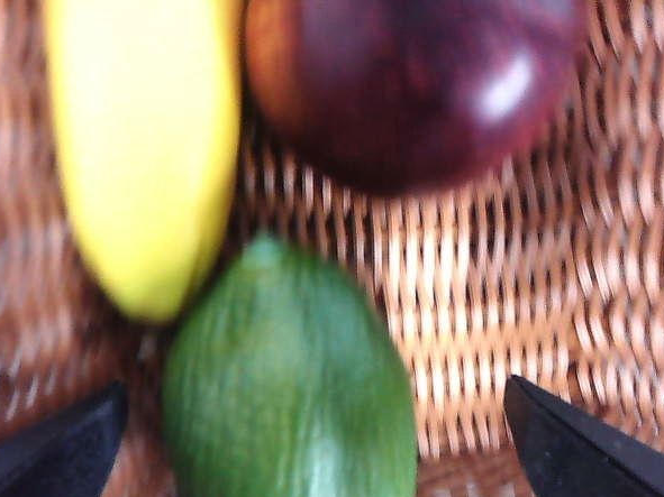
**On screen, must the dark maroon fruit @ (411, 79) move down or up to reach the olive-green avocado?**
down

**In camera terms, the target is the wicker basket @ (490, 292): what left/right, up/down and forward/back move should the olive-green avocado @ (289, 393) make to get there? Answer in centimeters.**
6.0 cm right, 1.7 cm up, 6.3 cm forward

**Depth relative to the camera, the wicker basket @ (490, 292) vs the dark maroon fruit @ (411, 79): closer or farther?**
farther

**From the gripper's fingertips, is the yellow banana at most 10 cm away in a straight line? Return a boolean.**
true

